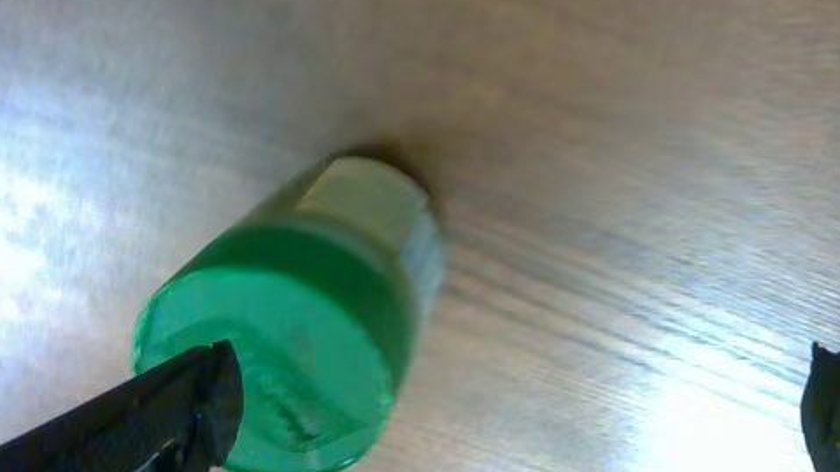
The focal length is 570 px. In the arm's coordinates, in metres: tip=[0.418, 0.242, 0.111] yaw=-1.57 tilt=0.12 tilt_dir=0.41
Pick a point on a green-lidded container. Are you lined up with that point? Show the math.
Green-lidded container: pixel (311, 285)
Where the gripper would land: (524, 173)
Offset right in the image ≈ -0.047 m
Offset up in the image ≈ -0.003 m
Image right, in the arm's axes = (cos(yaw), sin(yaw)) = (cos(-1.57), sin(-1.57)) = (0.001, -1.000)
Image up, in the arm's axes = (-sin(yaw), cos(yaw)) = (1.000, 0.001)
Move = offset right × image right + offset up × image up = -0.047 × (0.001, -1.000) + (-0.003) × (1.000, 0.001) = (-0.003, 0.047) m
Goal = tip + move = (0.418, 0.242) + (-0.003, 0.047) = (0.415, 0.289) m
Length of the move = √((-0.003)² + 0.047²) = 0.047 m
Lined up (within 0.02 m)? 0.047 ≥ 0.02, so no
